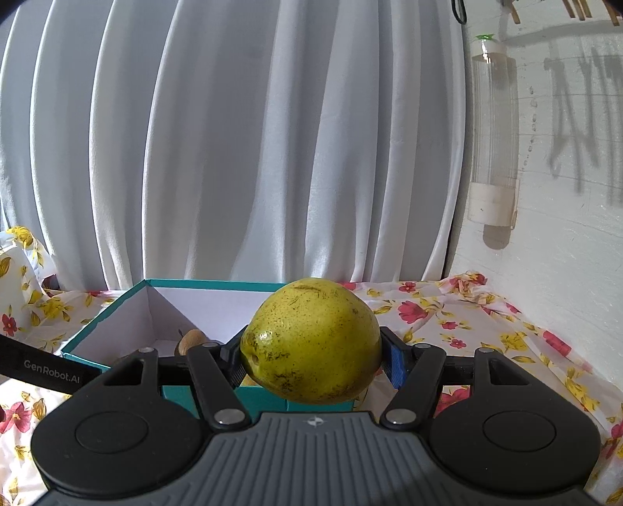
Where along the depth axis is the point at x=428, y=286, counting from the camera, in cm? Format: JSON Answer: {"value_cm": 65.6}
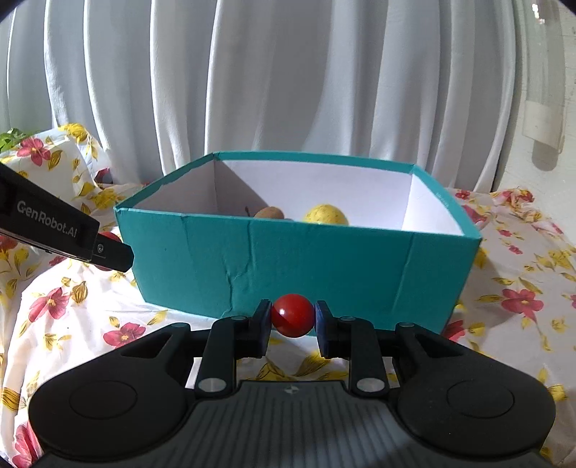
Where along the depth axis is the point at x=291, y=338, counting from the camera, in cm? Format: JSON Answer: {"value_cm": 21.2}
